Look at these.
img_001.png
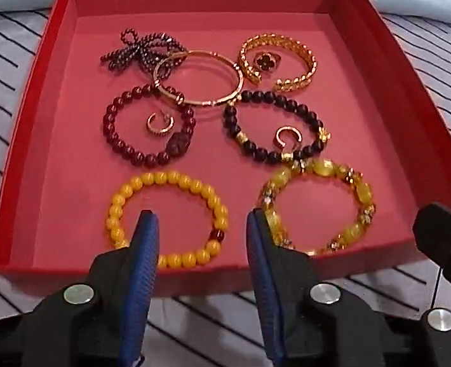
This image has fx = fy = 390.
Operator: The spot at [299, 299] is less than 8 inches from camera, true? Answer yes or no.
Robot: yes
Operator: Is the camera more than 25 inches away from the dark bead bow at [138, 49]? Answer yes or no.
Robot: no
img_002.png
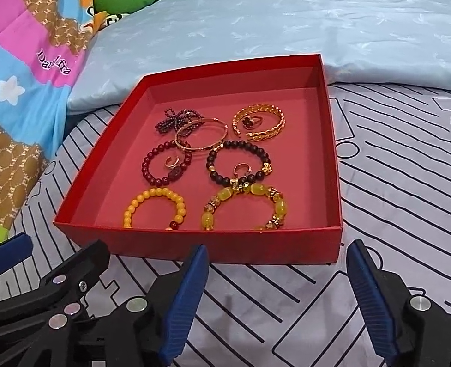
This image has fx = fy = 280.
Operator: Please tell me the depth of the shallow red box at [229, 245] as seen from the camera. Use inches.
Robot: 7.3 inches
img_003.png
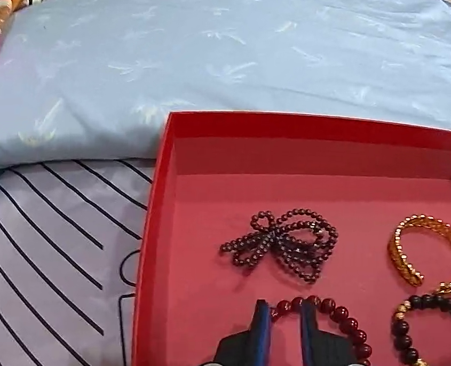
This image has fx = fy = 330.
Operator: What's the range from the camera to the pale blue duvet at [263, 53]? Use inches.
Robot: 11.1 inches
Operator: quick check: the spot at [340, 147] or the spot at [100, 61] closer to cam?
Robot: the spot at [340, 147]
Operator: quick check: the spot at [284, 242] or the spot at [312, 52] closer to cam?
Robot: the spot at [284, 242]
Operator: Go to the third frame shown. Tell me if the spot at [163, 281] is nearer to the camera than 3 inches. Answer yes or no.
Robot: no
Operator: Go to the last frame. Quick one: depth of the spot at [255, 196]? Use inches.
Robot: 7.9 inches
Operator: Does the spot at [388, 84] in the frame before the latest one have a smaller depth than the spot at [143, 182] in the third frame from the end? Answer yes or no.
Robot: no
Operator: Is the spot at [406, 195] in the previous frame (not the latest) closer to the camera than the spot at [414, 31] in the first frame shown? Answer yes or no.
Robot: yes
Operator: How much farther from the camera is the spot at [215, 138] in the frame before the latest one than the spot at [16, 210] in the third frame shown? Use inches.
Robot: 4.6 inches
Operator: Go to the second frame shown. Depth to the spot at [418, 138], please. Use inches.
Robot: 9.4 inches
